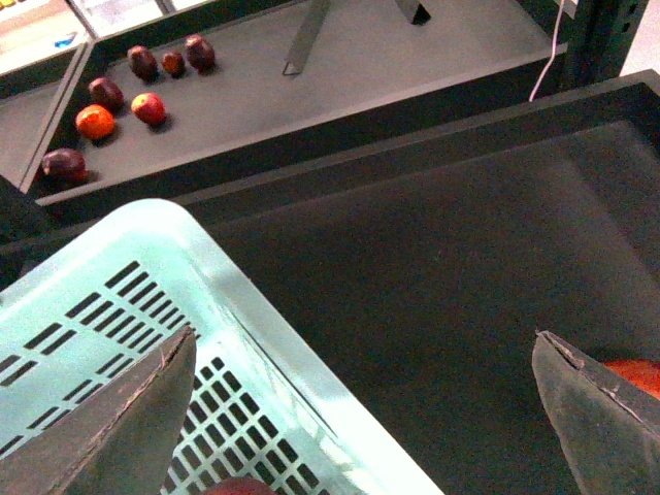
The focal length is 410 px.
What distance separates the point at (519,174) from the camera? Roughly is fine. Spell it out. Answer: six hundred sixty-eight millimetres
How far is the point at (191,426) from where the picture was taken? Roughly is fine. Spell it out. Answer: three hundred eighty-three millimetres
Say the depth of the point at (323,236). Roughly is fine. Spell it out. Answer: six hundred ninety-one millimetres
